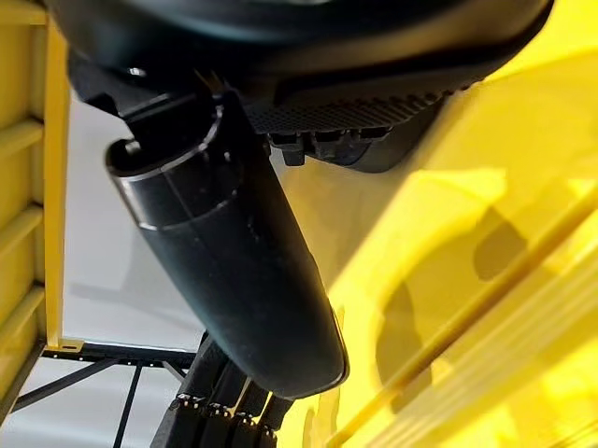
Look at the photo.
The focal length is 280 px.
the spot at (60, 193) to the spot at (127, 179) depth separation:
471 millimeters
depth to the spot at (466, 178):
202 millimeters
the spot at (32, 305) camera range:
596 millimeters
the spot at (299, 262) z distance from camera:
75 millimeters
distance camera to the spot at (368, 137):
84 millimeters
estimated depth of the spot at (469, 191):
198 millimeters
